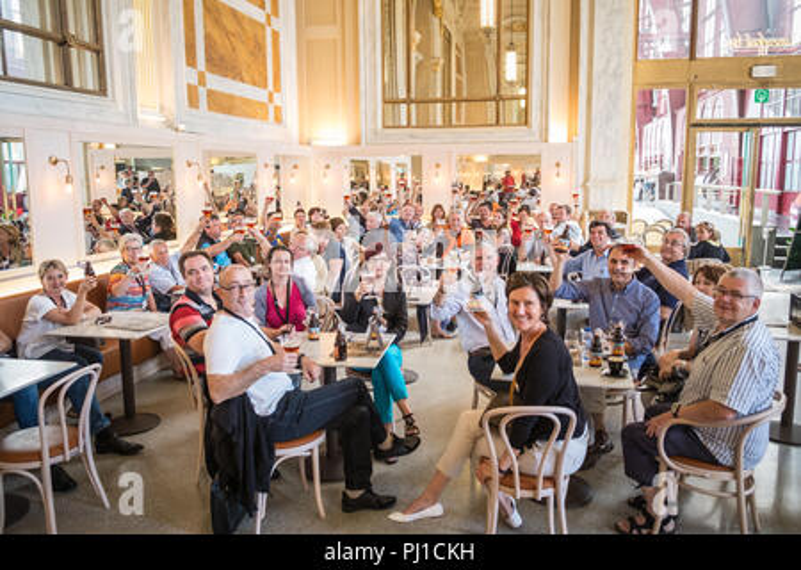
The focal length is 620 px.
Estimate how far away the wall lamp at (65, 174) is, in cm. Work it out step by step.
Edge pixels: (50, 156), (72, 191)
True size ≈ 43.4 cm
Apparent size = √((72 − 50)² + (191 − 156)²) = 41 px
Depth = focal length × true size ÷ apparent size = 620 × 43.4 ÷ 41 = 656.3 cm
